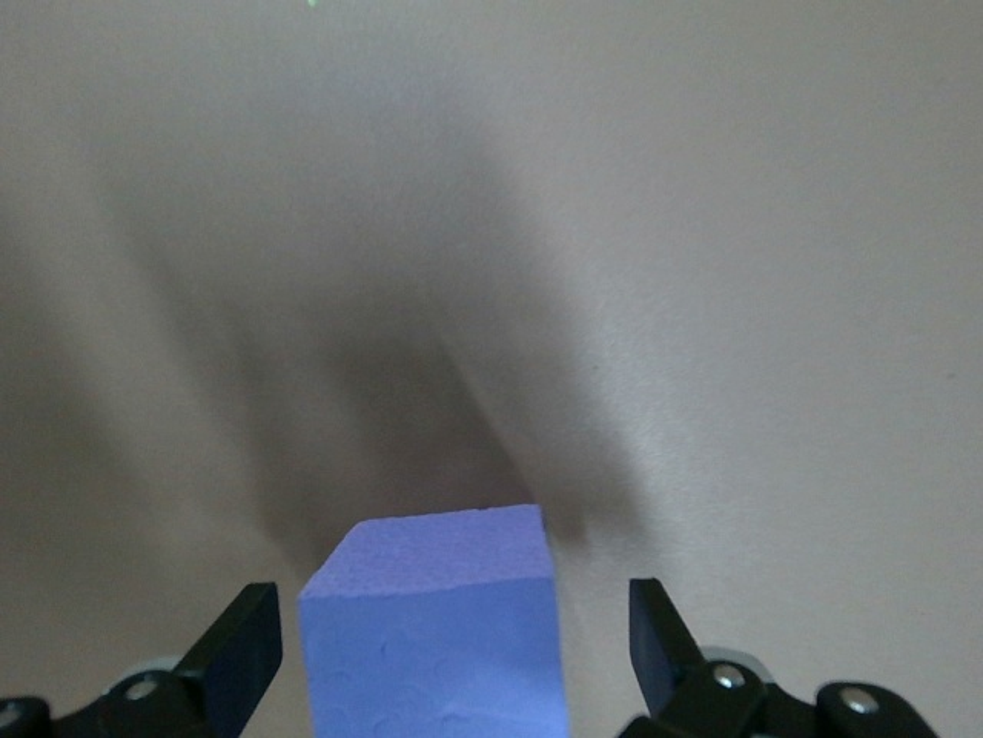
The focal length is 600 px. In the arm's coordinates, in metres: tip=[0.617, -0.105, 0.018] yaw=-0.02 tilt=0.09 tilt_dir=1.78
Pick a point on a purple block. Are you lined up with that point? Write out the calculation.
Purple block: pixel (436, 631)
Going straight down, the gripper lands at: (455, 588)
Offset right in the image ≈ -0.002 m
Offset up in the image ≈ 0.003 m
Image right, in the arm's axes = (cos(yaw), sin(yaw)) = (cos(-0.02), sin(-0.02)) = (1.000, -0.020)
Image up, in the arm's axes = (-sin(yaw), cos(yaw)) = (0.020, 1.000)
Move = offset right × image right + offset up × image up = -0.002 × (1.000, -0.020) + 0.003 × (0.020, 1.000) = (-0.002, 0.003) m
New position = tip + move = (0.617, -0.105) + (-0.002, 0.003) = (0.615, -0.102) m
Length of the move = √((-0.002)² + 0.003²) = 0.004 m
Lined up (within 0.02 m)? 0.004 < 0.02, so yes
